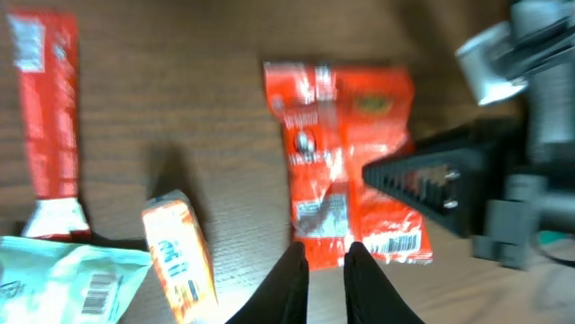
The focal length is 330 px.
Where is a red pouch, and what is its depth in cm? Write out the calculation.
Position in the image: (45, 29)
Edges: (41, 11), (56, 238)
Size in the image = √((56 - 41)² + (238 - 11)²) = 227 px
Real size ≈ 14.9 cm
Distance from the camera = focal length × real size / size in the image = 330 × 14.9 / 227 = 21.7 cm
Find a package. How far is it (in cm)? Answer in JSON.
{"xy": [339, 106], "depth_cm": 25.3}
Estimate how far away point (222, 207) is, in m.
0.25
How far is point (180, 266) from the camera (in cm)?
19.6
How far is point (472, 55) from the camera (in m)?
0.18
